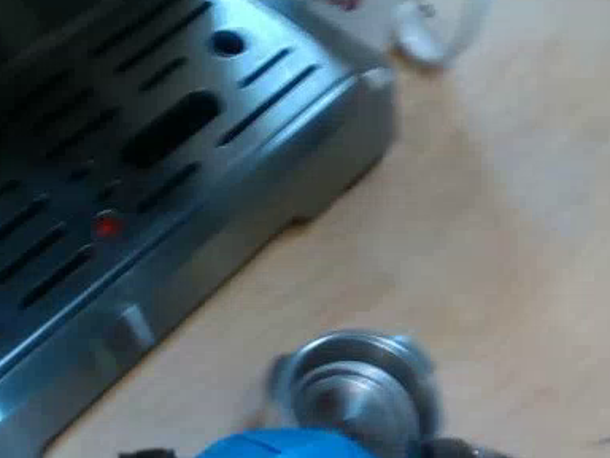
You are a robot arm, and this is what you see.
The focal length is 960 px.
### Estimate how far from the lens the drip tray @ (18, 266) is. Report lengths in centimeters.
I'd estimate 36.6 cm.

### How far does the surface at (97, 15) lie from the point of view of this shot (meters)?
I'd say 0.454 m.

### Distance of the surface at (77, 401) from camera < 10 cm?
No.

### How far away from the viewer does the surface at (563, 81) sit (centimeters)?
Looks like 54.2 cm.

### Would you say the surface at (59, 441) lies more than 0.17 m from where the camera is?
Yes.

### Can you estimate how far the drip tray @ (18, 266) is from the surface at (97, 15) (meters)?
Around 0.144 m, point to point.

